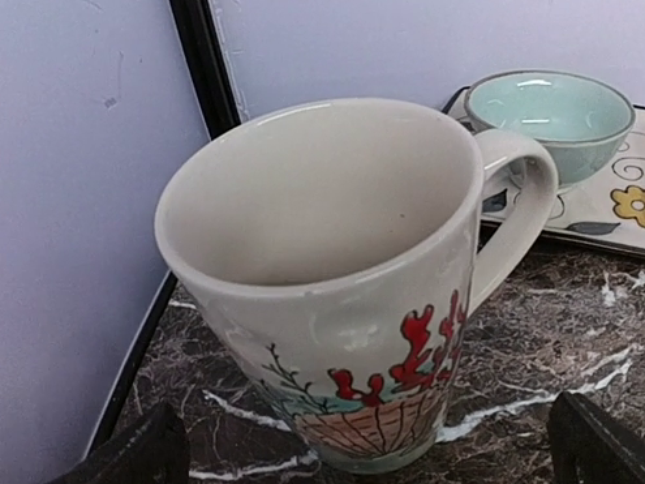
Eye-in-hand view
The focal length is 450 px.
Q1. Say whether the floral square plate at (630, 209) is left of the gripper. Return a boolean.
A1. false

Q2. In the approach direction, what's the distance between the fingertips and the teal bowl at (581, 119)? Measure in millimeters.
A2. roughly 235 millimeters

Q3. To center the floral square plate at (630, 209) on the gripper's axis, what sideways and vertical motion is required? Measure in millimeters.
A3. right by 185 millimeters / down by 35 millimeters

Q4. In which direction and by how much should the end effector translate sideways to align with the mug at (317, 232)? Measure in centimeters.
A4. left by 1.9 centimeters

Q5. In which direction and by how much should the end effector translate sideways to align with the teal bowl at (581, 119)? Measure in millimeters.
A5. right by 160 millimeters

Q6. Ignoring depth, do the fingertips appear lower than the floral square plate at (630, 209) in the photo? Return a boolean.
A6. true

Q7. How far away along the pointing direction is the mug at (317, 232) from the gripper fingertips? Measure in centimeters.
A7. roughly 8.8 centimeters

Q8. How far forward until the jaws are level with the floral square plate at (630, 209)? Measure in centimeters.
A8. roughly 18.3 centimeters

